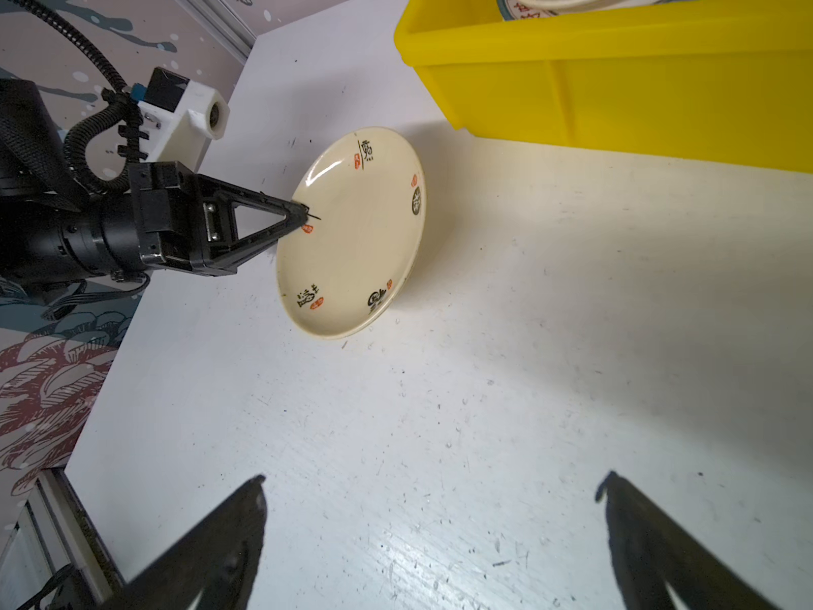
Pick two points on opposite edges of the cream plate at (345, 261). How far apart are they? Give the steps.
True span ≈ 16.4 cm
Edges: (318, 337), (386, 128)
Apparent span = √((386 - 318)² + (337 - 128)²) = 220 px
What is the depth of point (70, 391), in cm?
53.1
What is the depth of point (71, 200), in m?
0.237
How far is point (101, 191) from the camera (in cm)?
25.3
